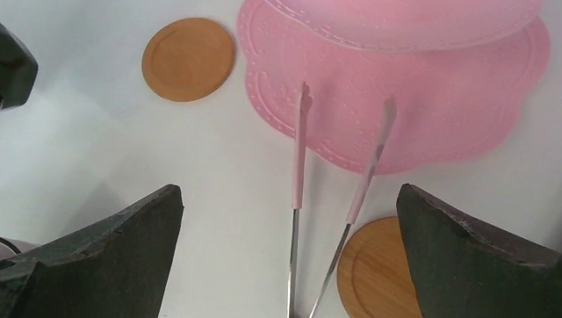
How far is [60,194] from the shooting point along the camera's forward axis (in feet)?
1.099

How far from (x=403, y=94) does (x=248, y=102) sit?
13.5 centimetres

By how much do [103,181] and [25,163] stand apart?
0.080 m

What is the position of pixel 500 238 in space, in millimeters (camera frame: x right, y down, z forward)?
(55, 20, 93)

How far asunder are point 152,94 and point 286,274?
0.204 m

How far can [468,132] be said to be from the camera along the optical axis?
0.292m

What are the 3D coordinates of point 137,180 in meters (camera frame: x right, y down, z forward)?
(-0.123, 0.018, 0.330)

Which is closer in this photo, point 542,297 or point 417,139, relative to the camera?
point 542,297

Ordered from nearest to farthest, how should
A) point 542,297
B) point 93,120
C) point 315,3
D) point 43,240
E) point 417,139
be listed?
point 542,297, point 315,3, point 417,139, point 43,240, point 93,120

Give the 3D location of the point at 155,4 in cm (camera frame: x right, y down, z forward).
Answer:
(-12.9, -15.9, 38.9)

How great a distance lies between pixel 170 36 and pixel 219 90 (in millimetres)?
80

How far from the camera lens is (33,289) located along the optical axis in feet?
0.212

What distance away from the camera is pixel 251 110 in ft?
1.105

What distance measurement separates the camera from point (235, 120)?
13.20 inches

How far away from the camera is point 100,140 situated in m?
0.347

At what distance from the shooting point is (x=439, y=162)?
0.284 meters

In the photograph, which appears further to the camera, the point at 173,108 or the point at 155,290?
the point at 173,108

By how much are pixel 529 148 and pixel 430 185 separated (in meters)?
0.086

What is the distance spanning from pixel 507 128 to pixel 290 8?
0.189 metres

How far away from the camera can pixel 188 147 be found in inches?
13.13

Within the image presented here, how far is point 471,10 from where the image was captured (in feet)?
0.685

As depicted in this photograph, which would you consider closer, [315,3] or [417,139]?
[315,3]

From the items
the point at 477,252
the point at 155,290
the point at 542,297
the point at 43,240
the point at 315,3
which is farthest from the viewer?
the point at 43,240
